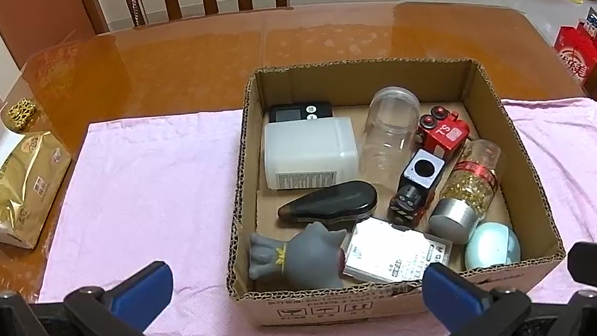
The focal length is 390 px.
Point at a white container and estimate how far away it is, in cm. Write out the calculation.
Pixel: (310, 152)
Endpoints: (263, 158), (357, 149)
Apparent span = sqrt((357 - 263)^2 + (158 - 149)^2) = 94 px
Real span: about 8.4 cm
Depth = focal length * real span / apparent span = 390 * 8.4 / 94 = 34.9 cm
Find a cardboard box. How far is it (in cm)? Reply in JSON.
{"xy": [398, 295], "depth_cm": 25.0}
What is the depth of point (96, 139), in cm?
45.0
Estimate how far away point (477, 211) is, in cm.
29.3
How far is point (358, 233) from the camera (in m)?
0.32
